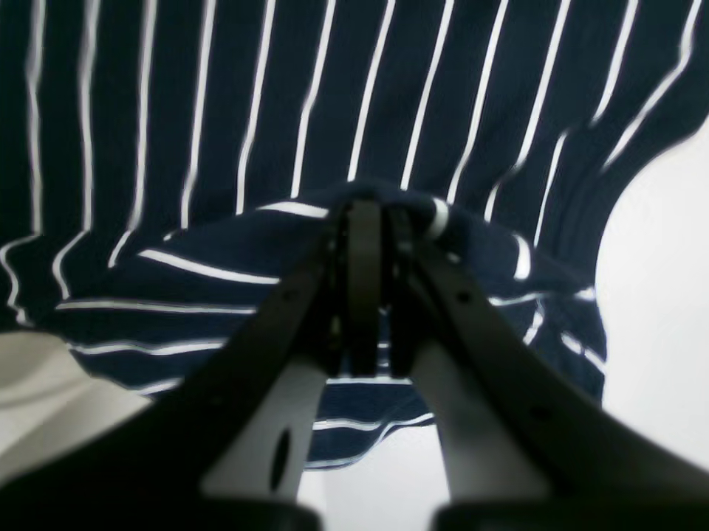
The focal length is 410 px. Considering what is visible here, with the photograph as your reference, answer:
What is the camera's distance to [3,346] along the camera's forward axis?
248 millimetres

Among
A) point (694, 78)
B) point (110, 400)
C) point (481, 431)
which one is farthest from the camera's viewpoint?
point (110, 400)

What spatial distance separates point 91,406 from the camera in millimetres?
254

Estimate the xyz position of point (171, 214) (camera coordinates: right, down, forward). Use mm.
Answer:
(-90, -25, 205)

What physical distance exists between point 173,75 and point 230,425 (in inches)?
7.12

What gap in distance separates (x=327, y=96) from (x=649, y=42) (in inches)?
5.82

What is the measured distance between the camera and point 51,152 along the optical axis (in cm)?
20.0

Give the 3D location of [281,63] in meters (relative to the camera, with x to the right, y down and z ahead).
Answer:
(-0.032, -0.090, 0.182)

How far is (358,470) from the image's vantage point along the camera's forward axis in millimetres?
251

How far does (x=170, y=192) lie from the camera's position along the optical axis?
202 millimetres

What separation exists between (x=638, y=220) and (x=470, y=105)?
0.109 metres

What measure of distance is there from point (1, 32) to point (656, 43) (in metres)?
0.300

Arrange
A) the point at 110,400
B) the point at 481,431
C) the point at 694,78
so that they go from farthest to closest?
the point at 110,400, the point at 694,78, the point at 481,431

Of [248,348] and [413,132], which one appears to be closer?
[248,348]

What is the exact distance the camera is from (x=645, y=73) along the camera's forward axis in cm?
17.9

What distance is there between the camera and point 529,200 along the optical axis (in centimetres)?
18.6

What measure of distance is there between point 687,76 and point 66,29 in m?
0.285

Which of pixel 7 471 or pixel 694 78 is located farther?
pixel 7 471

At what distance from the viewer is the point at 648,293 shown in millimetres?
211

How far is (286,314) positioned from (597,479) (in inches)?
2.12

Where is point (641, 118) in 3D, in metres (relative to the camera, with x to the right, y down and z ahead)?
(0.138, -0.071, 0.187)

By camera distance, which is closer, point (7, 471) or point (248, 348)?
point (248, 348)

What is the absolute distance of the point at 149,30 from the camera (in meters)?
0.183
